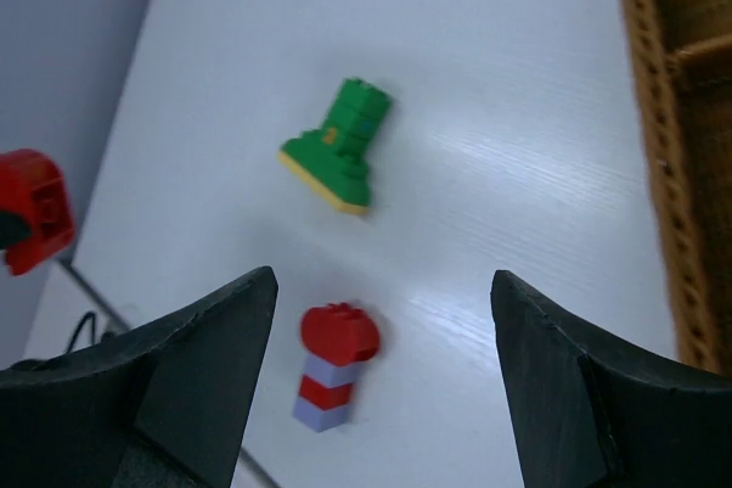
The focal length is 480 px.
Q1. From the wrist camera's view, toward which side should the red lego brick at (322, 397) be moved to get in line with the gripper?
A1. right

Q2. From the camera's view, is the gripper positioned to the right of the green lego at (325, 155)?
A2. Yes

